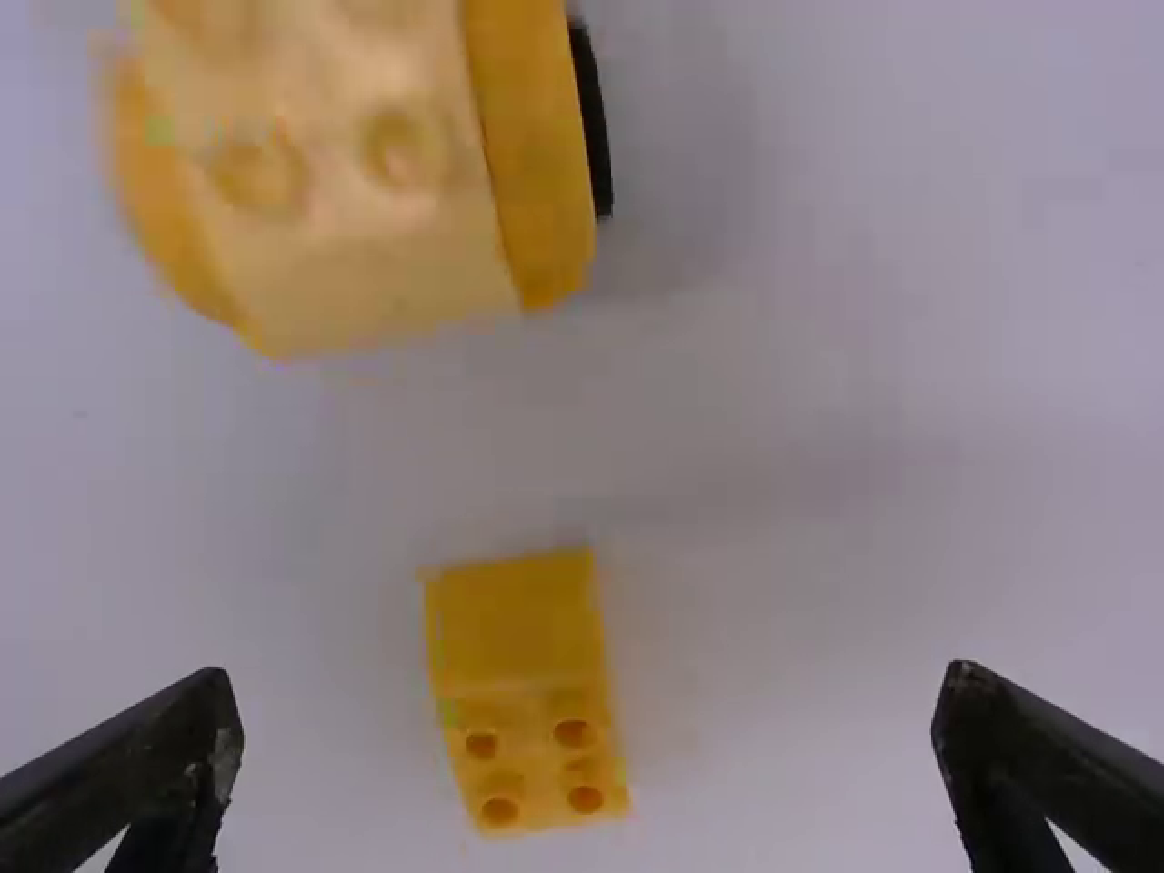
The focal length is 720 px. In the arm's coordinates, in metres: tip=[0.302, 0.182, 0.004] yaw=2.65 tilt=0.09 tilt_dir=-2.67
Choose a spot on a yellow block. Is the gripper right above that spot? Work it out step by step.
Yellow block: at (528, 692)
Going straight down, the gripper lands at: (577, 545)
Gap right in the picture ~ -0.010 m
Gap up in the picture ~ -0.015 m
Picture right, in the arm's axes = (cos(yaw), sin(yaw)) = (cos(2.65), sin(2.65)) = (-0.882, 0.472)
Picture up, in the arm's axes = (-sin(yaw), cos(yaw)) = (-0.472, -0.882)
Move = gap right * picture right + gap up * picture up = -0.010 * (-0.882, 0.472) + (-0.015) * (-0.472, -0.882) = (0.016, 0.009) m
Goal = tip + move = (0.302, 0.182) + (0.016, 0.009) = (0.318, 0.191) m
Distance to move = sqrt(0.016**2 + 0.009**2) = 0.018 m
Lined up (within 0.02 m)? 0.018 < 0.02, so yes
